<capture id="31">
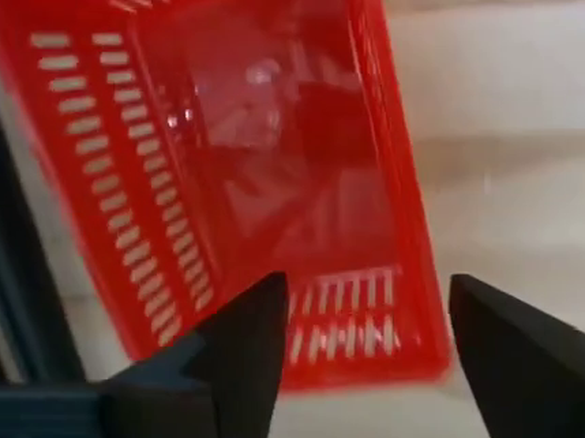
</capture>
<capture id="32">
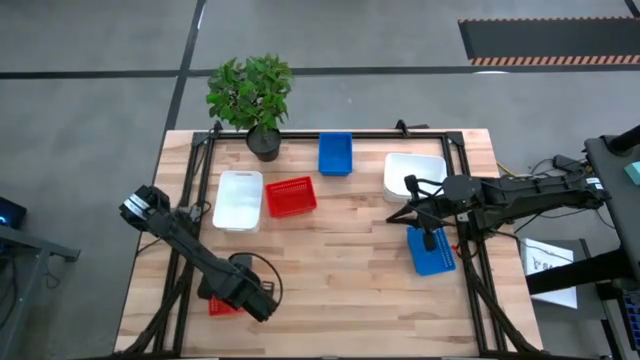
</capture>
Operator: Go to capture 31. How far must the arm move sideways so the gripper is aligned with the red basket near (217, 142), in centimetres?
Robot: 6.2 cm to the left
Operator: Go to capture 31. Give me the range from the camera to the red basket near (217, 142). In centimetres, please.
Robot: ~20.4 cm
